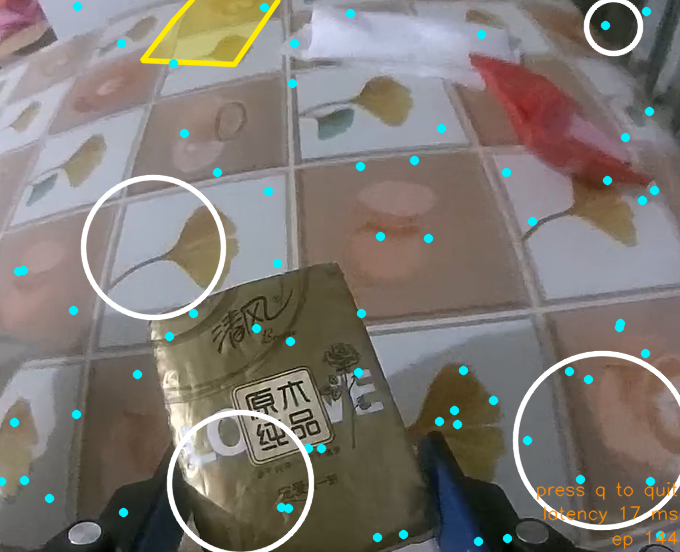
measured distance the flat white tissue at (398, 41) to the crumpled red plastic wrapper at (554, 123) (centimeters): 14.4
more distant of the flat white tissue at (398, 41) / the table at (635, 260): flat white tissue
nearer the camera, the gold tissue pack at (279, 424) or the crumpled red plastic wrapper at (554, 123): gold tissue pack
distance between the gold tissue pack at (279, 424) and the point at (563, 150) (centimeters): 20.8
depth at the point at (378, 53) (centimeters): 30.8
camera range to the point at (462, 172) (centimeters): 24.7
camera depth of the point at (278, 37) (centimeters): 34.3
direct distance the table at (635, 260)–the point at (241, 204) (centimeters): 21.8
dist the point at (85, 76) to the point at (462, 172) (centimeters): 35.8
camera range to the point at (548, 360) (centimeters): 18.7
